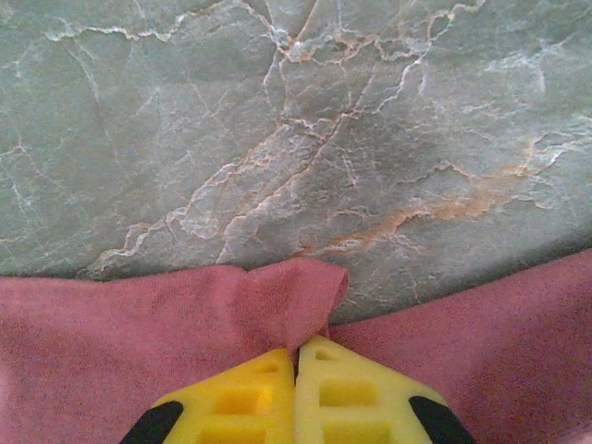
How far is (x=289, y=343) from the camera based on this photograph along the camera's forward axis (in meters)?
0.085

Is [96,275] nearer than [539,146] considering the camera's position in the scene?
No

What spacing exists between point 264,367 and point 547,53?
0.088 m

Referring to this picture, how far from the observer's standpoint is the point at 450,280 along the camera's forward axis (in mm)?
88

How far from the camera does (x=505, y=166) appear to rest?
0.263ft

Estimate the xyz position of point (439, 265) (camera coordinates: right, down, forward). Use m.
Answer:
(0.036, 0.010, 0.087)

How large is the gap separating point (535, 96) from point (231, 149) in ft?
0.221

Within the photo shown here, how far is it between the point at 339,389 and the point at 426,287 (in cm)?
3.4

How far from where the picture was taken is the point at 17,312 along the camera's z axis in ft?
0.330

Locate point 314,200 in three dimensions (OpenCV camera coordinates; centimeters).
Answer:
(0.6, -0.5, 8.8)

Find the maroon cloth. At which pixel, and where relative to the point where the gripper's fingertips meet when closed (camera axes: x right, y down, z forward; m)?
[277, 301], offset (-0.005, -0.016, -0.004)

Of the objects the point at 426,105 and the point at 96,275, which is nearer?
the point at 426,105

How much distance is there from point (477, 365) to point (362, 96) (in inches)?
2.67

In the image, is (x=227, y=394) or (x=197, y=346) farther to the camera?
(x=197, y=346)

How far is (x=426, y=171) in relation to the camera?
0.271 ft

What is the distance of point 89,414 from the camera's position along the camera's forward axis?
0.101 m

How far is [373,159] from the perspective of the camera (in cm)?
8.4

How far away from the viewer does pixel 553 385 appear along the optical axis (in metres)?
0.080
